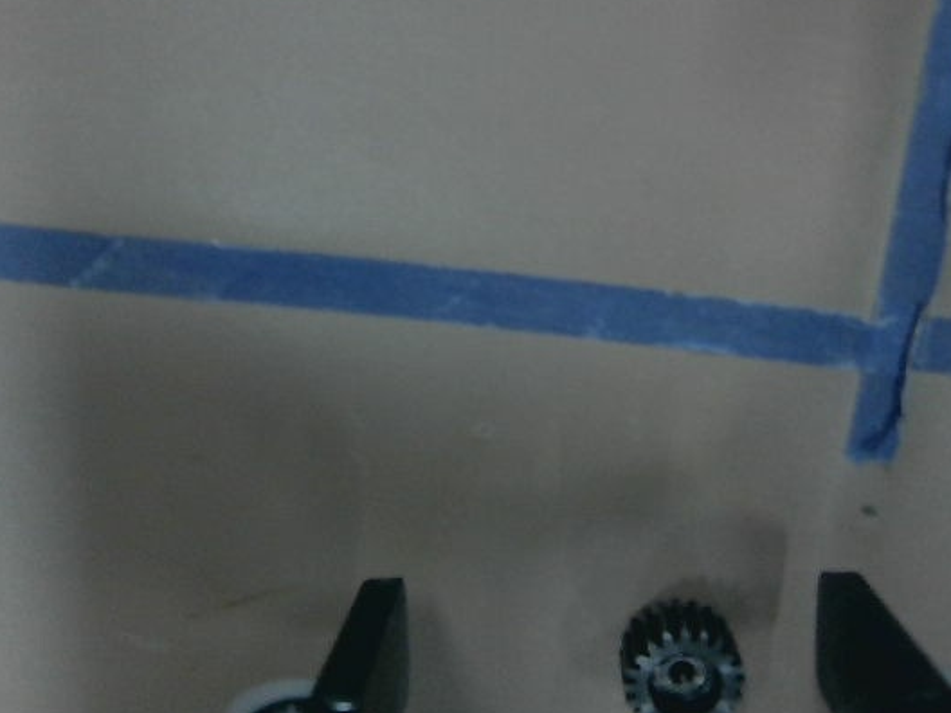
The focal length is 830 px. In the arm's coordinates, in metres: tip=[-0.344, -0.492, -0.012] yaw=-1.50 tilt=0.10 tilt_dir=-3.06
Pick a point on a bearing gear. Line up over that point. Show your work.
Bearing gear: at (679, 663)
Going straight down, the gripper lands at: (608, 606)
Offset right in the picture ≈ 0.013 m
Offset up in the picture ≈ -0.007 m
Picture right, in the arm's axes = (cos(yaw), sin(yaw)) = (cos(-1.50), sin(-1.50)) = (0.071, -0.997)
Picture up, in the arm's axes = (-sin(yaw), cos(yaw)) = (0.997, 0.071)
Move = offset right × picture right + offset up × picture up = 0.013 × (0.071, -0.997) + (-0.007) × (0.997, 0.071) = (-0.006, -0.013) m
Target = tip + move = (-0.344, -0.492) + (-0.006, -0.013) = (-0.350, -0.505) m
Distance to move = √((-0.006)² + (-0.013)²) = 0.014 m
Lined up to begin with (within 0.02 m)? 0.014 < 0.02, so yes
